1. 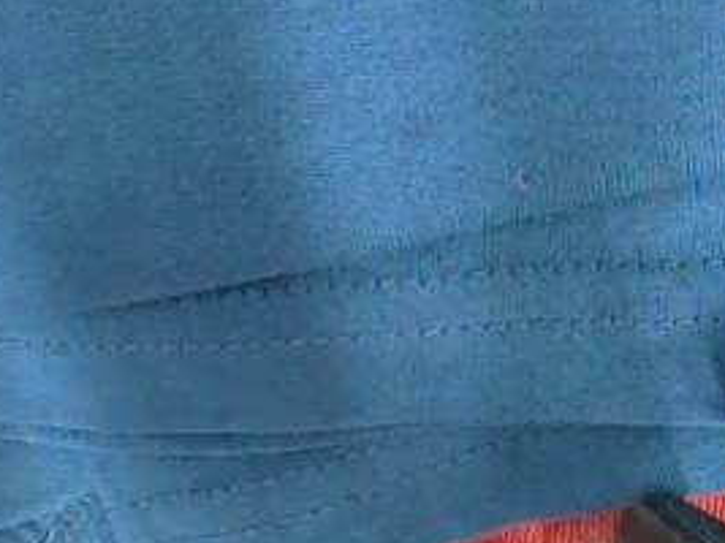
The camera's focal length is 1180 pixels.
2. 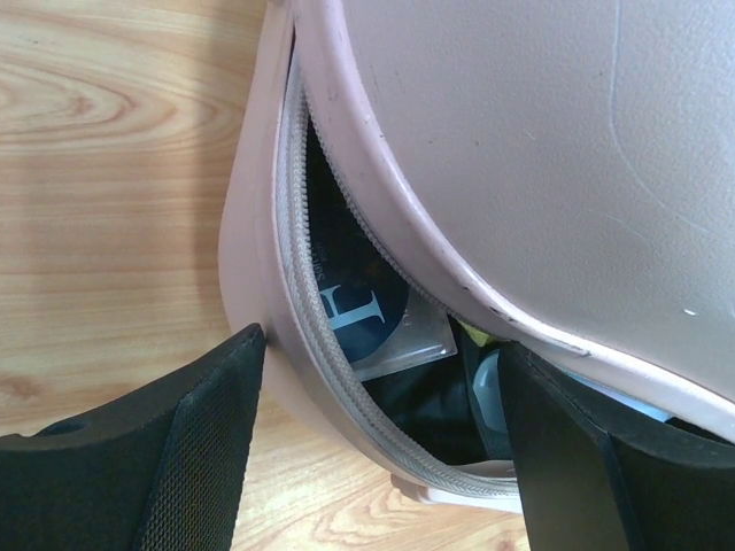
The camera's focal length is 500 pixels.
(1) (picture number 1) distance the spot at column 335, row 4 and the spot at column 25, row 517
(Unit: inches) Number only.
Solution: 3.2
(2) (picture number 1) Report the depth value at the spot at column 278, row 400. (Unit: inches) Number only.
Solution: 5.4
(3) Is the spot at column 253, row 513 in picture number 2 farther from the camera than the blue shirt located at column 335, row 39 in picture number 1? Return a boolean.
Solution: true
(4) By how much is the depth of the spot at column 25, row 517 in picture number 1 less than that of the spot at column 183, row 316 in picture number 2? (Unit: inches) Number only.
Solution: 2.7
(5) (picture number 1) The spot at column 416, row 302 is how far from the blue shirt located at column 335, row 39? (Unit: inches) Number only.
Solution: 1.2
